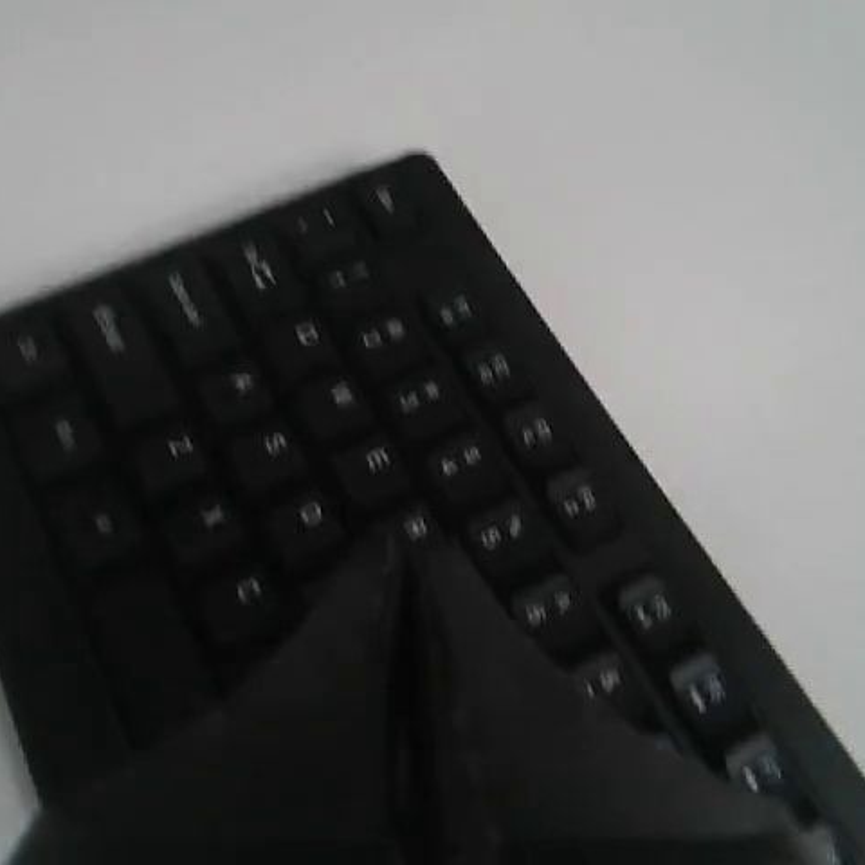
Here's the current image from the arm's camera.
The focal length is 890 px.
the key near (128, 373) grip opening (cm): 1.5
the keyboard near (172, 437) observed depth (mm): 201
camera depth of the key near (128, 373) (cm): 20.7
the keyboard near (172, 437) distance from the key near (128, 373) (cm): 1.9
